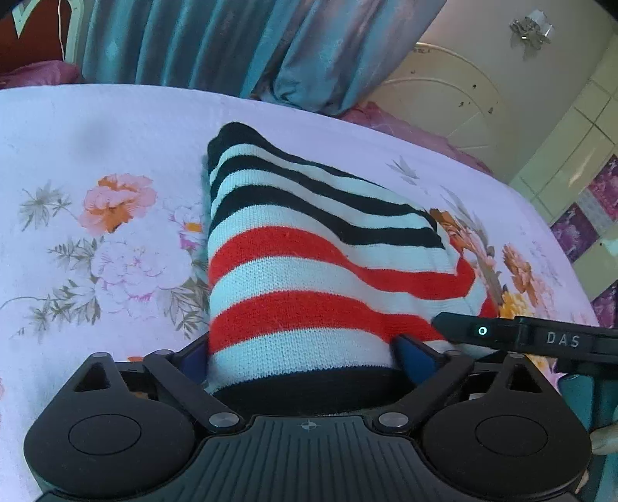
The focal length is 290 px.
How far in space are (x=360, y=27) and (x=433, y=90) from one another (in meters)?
0.628

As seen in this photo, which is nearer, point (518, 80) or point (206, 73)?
point (206, 73)

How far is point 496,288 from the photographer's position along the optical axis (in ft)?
1.142

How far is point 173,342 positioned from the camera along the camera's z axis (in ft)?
0.489

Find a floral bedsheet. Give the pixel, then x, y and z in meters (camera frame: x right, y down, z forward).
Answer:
(96, 146), at (-0.212, -0.118, 0.208)

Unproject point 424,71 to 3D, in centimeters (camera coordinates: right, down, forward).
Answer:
(61.5, -107.6, 123.6)

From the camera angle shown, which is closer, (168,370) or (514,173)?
(168,370)

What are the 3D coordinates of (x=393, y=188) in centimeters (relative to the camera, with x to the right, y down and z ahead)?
(10.9, -10.7, 37.2)

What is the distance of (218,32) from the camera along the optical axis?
0.872 metres

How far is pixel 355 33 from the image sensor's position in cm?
97.8

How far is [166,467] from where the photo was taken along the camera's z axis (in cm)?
4.2

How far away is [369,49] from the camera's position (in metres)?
1.047

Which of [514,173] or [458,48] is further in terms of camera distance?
[514,173]

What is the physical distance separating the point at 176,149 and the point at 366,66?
49.78 inches

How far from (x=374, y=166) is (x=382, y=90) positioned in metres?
1.252

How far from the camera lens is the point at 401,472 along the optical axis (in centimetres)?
4.4

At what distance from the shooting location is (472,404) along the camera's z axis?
0.061 metres

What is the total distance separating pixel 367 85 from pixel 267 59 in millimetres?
508
